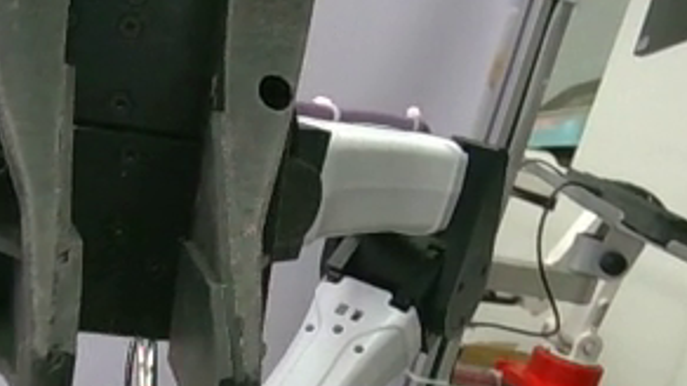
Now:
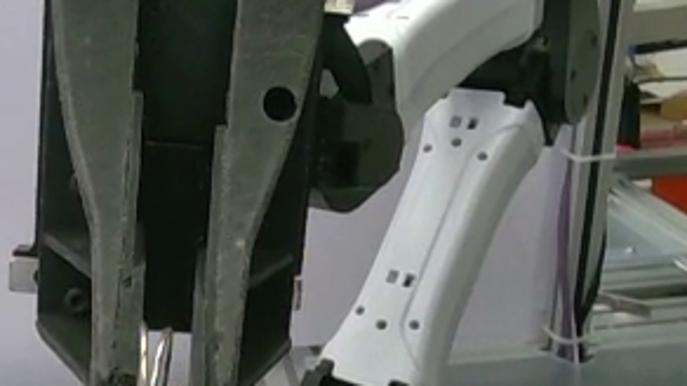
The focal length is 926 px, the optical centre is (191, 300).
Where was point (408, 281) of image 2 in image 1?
out of view
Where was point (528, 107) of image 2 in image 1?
[410, 312]
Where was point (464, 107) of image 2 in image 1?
[352, 297]
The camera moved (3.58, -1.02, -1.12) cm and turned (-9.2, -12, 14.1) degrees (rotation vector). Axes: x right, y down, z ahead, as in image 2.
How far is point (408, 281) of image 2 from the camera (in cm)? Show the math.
In image 1: out of view, so can't triangulate
Estimated depth ≈ 52.3 cm
